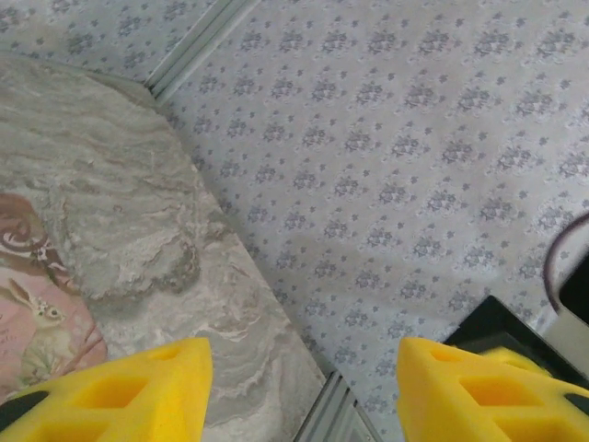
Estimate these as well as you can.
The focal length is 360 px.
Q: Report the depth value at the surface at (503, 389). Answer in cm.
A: 6.9 cm.
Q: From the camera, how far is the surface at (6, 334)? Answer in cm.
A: The camera is 27.0 cm from the surface at (6, 334).
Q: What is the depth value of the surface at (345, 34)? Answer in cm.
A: Roughly 65.2 cm from the viewpoint.
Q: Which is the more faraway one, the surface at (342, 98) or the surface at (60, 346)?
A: The surface at (342, 98) is the more distant one.
